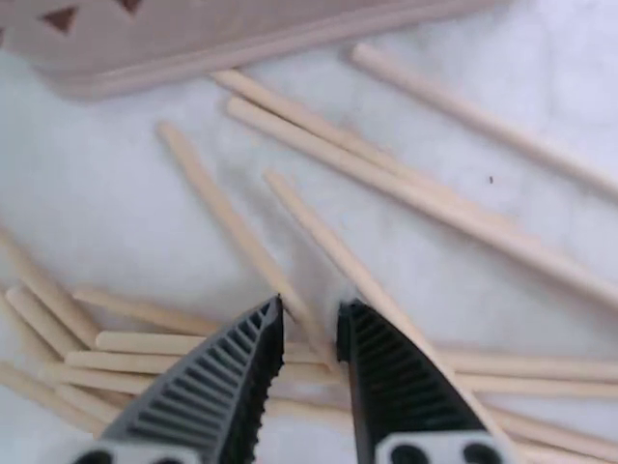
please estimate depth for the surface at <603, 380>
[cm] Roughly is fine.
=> ~13 cm
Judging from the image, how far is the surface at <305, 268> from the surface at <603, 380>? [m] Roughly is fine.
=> ~0.10 m
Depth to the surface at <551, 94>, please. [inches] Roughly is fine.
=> ~5 in
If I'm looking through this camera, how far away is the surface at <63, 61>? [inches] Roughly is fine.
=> ~4 in
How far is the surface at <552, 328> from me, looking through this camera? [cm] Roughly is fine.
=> ~13 cm
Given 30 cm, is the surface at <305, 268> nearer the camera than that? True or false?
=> true
